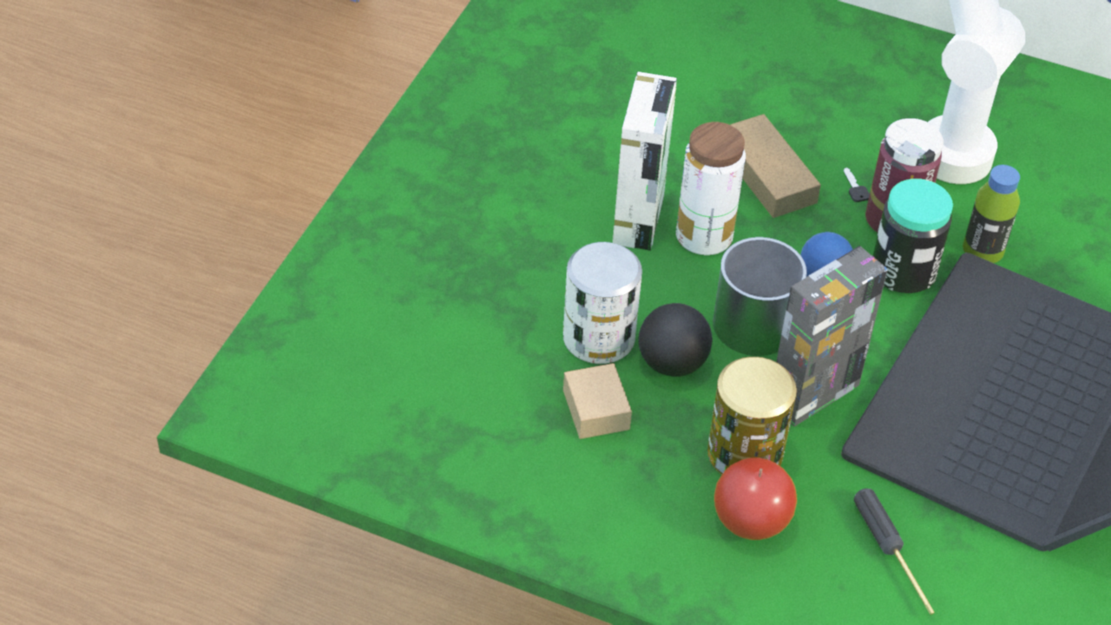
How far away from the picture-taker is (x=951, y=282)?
2.026 m

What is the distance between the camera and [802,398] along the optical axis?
6.147 ft

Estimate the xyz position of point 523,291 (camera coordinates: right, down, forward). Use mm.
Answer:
(-33, -22, 2012)

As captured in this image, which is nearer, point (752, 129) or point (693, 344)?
point (693, 344)

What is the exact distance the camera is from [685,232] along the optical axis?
2.039 metres

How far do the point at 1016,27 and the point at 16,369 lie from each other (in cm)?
159.1

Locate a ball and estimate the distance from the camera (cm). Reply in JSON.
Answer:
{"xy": [675, 339], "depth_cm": 188.8}

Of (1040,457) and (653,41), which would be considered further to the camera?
(653,41)

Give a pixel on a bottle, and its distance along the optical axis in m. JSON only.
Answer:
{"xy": [993, 215], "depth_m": 2.009}

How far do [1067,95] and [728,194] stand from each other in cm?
51.6

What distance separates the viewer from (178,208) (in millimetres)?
3101

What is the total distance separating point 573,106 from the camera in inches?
86.83

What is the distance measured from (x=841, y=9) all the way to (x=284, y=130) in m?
1.206

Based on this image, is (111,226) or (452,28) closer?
(452,28)

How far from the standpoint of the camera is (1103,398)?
1927 mm

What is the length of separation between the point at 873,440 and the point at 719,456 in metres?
0.161

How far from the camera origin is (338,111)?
326.9 cm

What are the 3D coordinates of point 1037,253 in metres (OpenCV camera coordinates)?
(0.524, -0.064, 2.076)

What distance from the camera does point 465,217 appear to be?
2.081m
